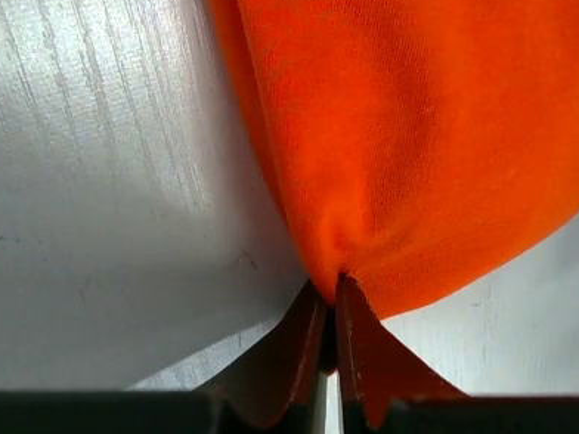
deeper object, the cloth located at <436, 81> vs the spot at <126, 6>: the cloth located at <436, 81>
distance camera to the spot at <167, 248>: 124 millimeters
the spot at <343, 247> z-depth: 132 millimeters
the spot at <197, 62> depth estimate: 116 millimeters
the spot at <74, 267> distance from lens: 114 millimeters
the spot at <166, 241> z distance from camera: 123 millimeters
